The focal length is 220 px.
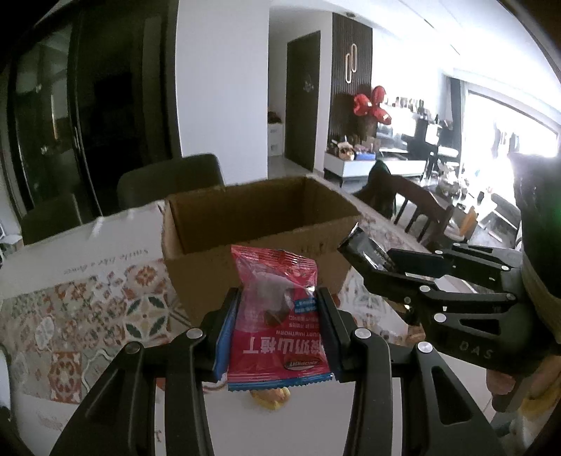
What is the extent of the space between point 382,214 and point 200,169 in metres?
0.686

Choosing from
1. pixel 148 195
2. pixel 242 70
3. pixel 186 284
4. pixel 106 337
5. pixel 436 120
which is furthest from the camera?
pixel 436 120

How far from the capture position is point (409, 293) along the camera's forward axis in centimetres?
11.6

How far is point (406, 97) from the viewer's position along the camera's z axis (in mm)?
2393

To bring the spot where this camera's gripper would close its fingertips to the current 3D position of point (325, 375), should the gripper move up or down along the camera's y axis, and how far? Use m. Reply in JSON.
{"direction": "down", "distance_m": 0.035}

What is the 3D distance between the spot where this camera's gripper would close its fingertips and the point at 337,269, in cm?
17.6

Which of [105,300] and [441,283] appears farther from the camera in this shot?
[441,283]

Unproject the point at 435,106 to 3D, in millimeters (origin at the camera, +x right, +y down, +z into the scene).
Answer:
(2980, -2501, 2671)

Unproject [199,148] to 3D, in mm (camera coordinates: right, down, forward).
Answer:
(-504, -574, 1238)

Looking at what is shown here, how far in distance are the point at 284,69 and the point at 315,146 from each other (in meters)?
1.578

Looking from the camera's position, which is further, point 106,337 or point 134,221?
point 134,221

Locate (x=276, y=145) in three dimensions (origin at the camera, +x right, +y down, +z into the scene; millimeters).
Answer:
(-29, -1583, 3441)

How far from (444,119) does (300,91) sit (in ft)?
9.930

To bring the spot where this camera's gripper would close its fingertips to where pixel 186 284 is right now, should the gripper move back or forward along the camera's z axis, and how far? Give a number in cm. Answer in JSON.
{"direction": "forward", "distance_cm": 7.0}

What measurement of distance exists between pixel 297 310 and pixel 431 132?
13.806 ft

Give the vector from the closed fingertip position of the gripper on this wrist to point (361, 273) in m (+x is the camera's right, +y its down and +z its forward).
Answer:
(0.061, -0.009, 0.018)

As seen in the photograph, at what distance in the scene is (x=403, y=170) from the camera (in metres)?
2.743

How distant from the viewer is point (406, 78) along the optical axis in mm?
2214

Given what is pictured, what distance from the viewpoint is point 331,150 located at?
243.1 centimetres

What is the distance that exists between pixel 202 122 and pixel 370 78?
2.368 meters

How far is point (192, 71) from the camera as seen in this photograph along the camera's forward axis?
92.3 cm

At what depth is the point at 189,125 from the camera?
1.122 metres

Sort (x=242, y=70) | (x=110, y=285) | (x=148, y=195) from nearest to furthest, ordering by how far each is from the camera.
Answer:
(x=110, y=285)
(x=148, y=195)
(x=242, y=70)

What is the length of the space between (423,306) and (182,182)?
0.712 m

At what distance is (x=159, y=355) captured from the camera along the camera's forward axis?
64 mm

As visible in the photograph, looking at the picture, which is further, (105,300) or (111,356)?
(105,300)

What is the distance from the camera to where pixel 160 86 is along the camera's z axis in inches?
38.00
